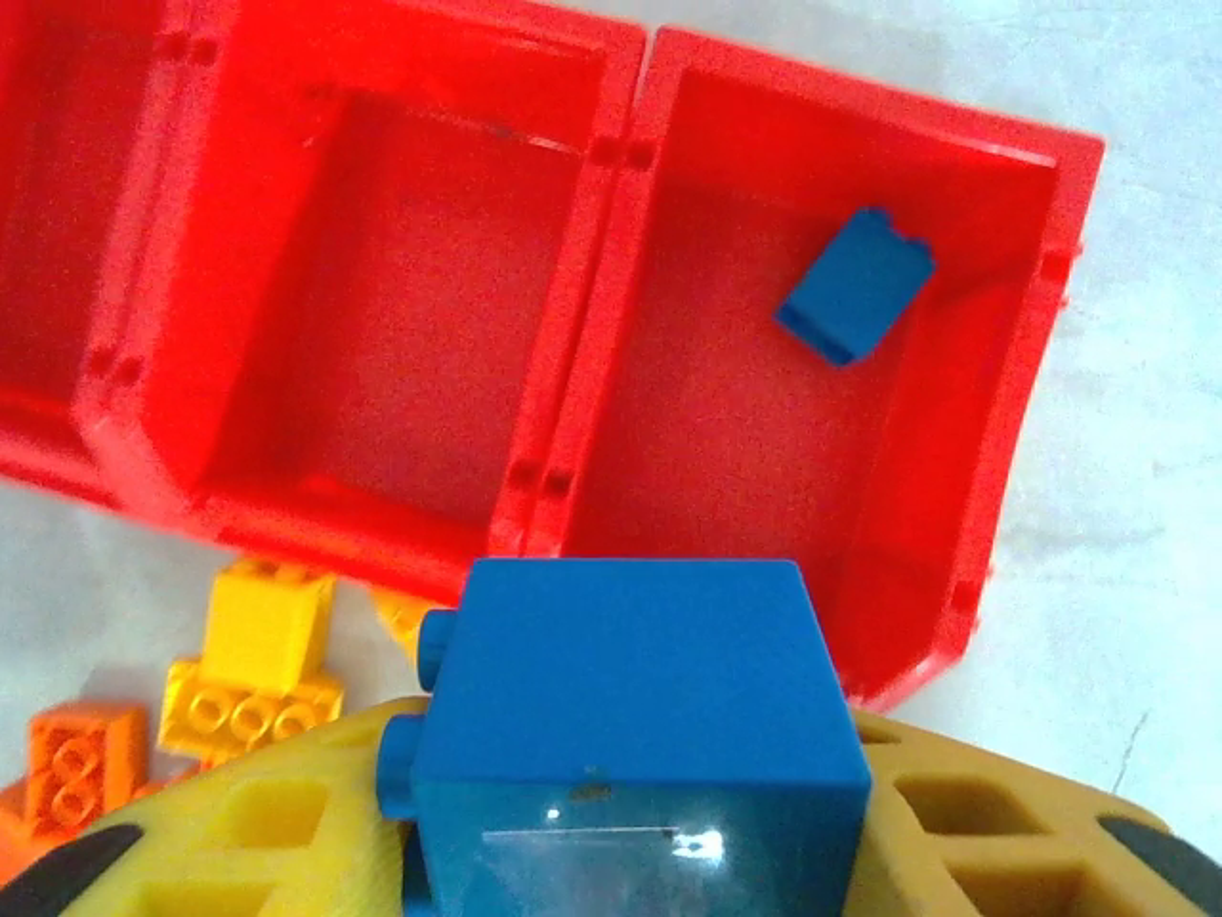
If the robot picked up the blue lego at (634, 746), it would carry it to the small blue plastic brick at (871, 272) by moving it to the right in the frame.
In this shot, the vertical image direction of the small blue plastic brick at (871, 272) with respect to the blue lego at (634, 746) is up.
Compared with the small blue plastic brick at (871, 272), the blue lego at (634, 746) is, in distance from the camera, closer.
